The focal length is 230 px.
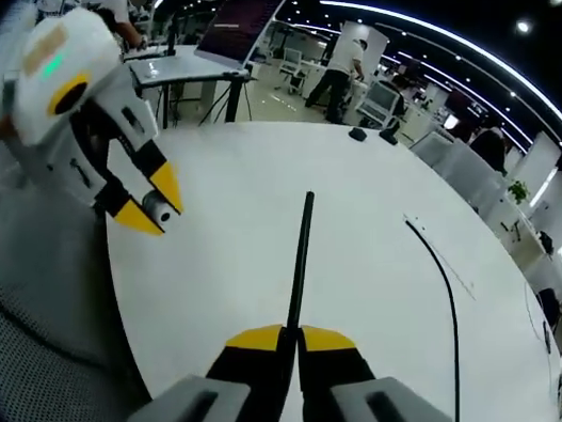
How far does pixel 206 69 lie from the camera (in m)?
0.45

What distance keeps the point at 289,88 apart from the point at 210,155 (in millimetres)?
4786

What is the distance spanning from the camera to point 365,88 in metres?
3.19

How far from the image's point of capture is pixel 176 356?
17.5cm

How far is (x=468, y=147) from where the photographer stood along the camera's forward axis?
3.073 ft

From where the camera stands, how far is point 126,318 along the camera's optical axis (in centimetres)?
18.3

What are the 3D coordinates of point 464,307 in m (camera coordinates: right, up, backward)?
(0.381, -0.193, -0.320)

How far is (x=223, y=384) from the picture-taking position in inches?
2.07

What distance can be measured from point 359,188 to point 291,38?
6.08 metres

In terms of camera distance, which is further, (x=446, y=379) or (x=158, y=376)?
(x=446, y=379)

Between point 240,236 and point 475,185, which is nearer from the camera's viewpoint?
point 240,236

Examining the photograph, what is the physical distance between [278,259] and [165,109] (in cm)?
154.8

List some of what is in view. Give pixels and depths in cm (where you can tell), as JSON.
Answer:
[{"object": "straight black cable", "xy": [302, 259]}, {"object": "gland", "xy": [157, 211], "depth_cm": 16.2}, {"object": "white table", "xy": [380, 215], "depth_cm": 45.3}]

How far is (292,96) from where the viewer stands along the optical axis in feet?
13.99

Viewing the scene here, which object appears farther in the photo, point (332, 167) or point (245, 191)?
point (332, 167)

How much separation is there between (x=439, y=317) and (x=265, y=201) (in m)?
0.38

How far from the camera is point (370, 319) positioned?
0.27 m

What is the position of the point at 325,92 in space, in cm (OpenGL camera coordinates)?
(80.7, 225.3, -378.4)
